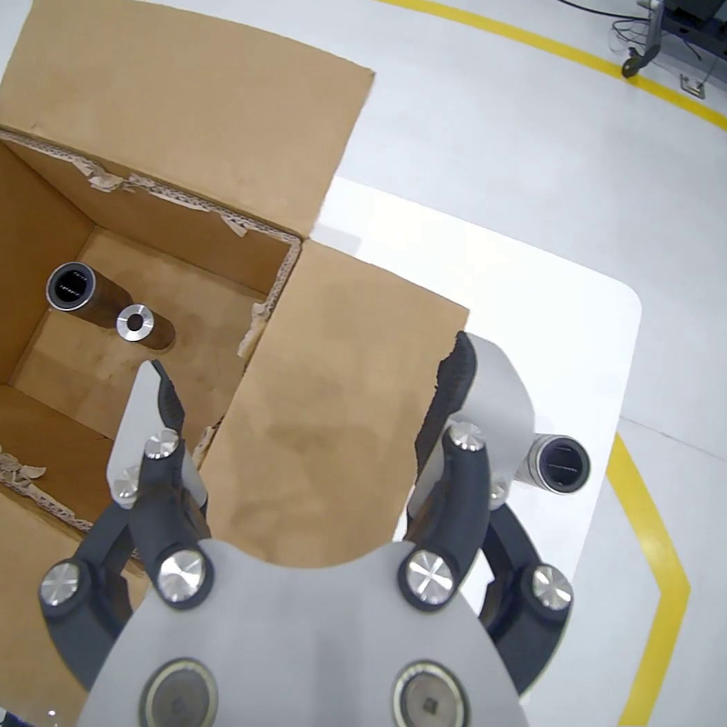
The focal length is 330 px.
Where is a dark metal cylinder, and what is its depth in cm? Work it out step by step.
Pixel: (79, 291)
Endpoints: (74, 315), (100, 274)
Size in pixels = √((100 − 74)² + (315 − 274)²) = 49 px
True size ≈ 4.6 cm
Depth = focal length × true size ÷ size in pixels = 330 × 4.6 ÷ 49 = 31.0 cm
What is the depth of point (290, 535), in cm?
19.0
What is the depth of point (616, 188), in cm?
108.0
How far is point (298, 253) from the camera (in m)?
0.227
